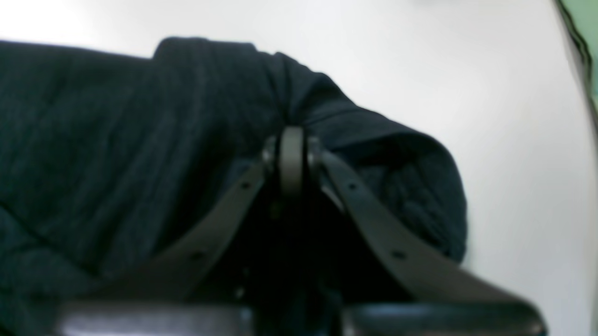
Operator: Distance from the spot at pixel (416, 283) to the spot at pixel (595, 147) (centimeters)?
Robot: 26cm
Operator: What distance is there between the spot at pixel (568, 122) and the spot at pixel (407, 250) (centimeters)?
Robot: 23cm
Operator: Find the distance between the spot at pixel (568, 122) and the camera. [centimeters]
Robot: 19cm
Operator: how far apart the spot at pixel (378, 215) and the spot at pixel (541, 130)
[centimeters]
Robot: 20cm
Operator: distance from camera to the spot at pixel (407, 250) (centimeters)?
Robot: 6cm
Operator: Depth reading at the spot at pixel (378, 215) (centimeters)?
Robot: 7cm
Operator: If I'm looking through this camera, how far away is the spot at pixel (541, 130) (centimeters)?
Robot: 19cm
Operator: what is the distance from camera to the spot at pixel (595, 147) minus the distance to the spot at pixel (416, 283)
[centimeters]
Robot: 15cm
